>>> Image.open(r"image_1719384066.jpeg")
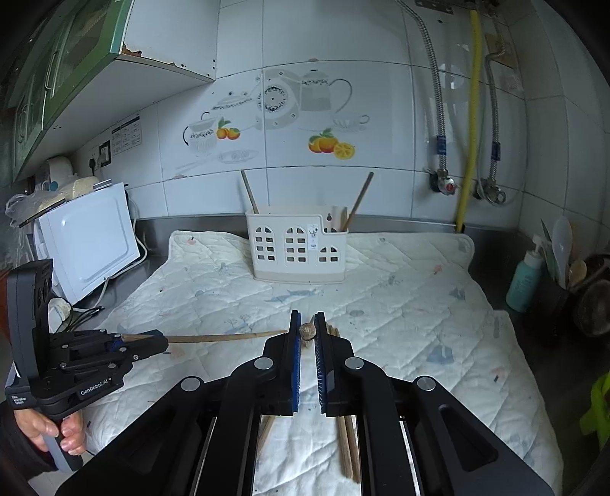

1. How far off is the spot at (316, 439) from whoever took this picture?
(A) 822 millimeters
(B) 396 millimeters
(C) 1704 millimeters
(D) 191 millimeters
(D) 191 millimeters
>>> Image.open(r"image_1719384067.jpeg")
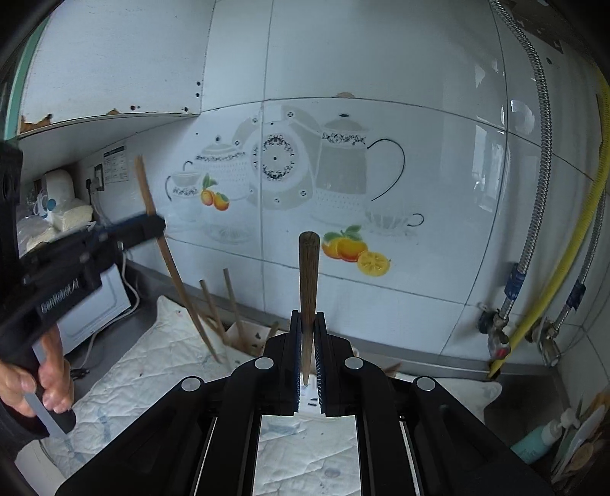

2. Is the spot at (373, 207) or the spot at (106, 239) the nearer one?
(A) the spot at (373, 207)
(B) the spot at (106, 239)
(B) the spot at (106, 239)
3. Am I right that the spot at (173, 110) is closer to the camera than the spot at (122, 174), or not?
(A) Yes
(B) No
(A) Yes
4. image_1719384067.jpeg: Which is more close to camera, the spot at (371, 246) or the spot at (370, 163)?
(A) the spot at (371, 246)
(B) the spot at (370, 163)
(B) the spot at (370, 163)
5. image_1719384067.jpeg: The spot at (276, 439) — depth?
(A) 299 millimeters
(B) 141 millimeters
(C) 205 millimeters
(A) 299 millimeters
